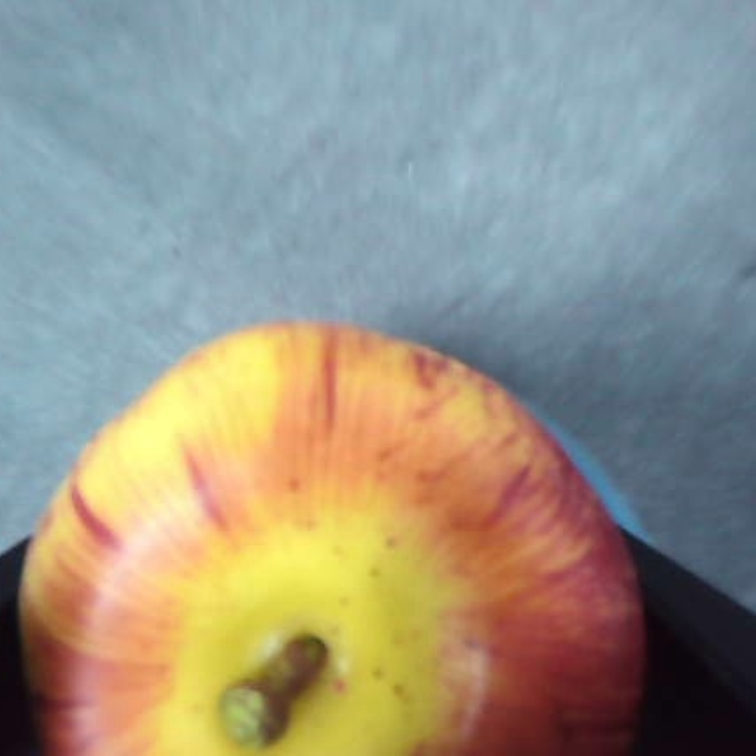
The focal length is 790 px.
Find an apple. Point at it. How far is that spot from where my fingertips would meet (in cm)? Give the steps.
Where the fingertips would meet: at (330, 522), depth ≈ 12.3 cm
Apple: at (330, 563), depth ≈ 7.4 cm
Ahead = object depth - fingertip depth = 7.4 - 12.3 = -4.9 cm
Right of the fingertips ≈ 0.0 cm
Down from the fingertips ≈ -0.8 cm
Total distance = sqrt(ahead^2 + right^2 + down^2) = sqrt((-4.9)^2 + 0.0^2 + (-0.8)^2) = 5.0 cm
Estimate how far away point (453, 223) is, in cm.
21.7
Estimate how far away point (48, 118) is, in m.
0.234
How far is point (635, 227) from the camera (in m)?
0.213
